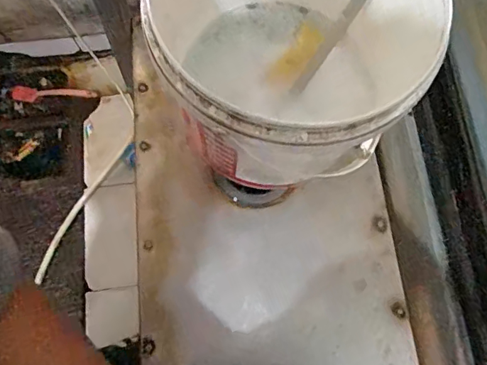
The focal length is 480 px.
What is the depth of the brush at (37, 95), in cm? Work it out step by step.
Opposite edges: (9, 93), (98, 97)
Physical size across the view: about 29.2 cm
Apparent size = sqrt((98 - 9)^2 + (97 - 93)^2) = 89 px
Depth = focal length * physical size / apparent size = 480 * 29.2 / 89 = 157.5 cm
